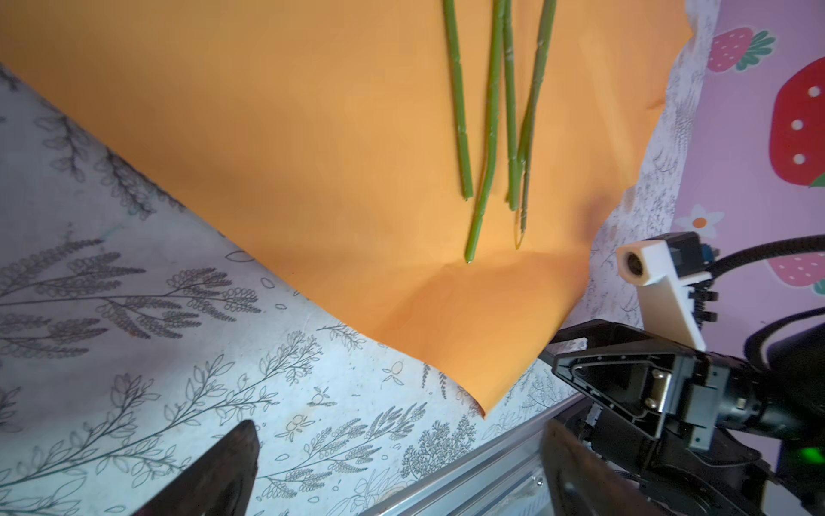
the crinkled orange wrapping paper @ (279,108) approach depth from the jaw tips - 72 millimetres
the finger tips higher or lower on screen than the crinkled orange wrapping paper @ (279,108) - Lower
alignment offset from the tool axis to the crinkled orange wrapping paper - Left: 48 millimetres, then up: 90 millimetres
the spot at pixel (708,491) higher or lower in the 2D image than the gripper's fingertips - Lower
